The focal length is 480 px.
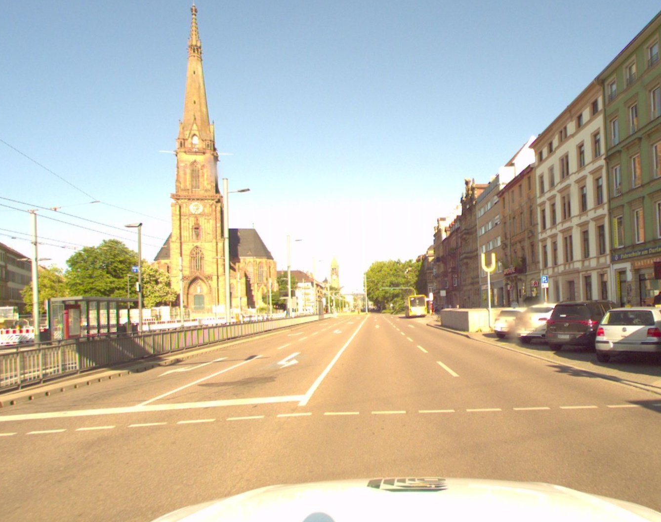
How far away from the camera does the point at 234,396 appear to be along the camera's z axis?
9.02 meters

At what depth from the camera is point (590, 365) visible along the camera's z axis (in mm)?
10908

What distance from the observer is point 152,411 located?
8.22 metres

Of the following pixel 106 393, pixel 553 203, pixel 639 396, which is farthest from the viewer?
pixel 553 203

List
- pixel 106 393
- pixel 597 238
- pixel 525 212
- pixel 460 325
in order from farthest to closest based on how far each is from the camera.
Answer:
pixel 525 212, pixel 597 238, pixel 460 325, pixel 106 393

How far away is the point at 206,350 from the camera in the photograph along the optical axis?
21539 millimetres

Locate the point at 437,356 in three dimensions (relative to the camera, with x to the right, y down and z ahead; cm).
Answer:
(337, 292, 1431)

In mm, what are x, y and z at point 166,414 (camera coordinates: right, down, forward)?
(-2533, 2423, 7916)

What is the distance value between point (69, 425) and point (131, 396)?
2.57m

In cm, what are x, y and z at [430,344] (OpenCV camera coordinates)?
(425, 344, 1935)

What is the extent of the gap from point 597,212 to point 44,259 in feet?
116

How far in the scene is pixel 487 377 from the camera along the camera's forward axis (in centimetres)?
965

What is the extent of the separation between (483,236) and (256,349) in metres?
53.2

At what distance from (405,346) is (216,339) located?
10.5 metres

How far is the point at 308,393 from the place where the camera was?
8.55 meters

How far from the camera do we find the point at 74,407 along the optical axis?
31.0 feet

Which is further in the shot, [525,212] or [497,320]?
[525,212]

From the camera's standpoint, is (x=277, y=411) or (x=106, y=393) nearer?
(x=277, y=411)

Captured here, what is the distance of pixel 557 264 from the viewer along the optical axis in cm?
4008

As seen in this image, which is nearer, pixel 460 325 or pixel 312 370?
pixel 312 370

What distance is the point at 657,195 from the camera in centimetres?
2556

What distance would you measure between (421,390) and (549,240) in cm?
3907

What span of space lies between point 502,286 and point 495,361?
49.4 meters
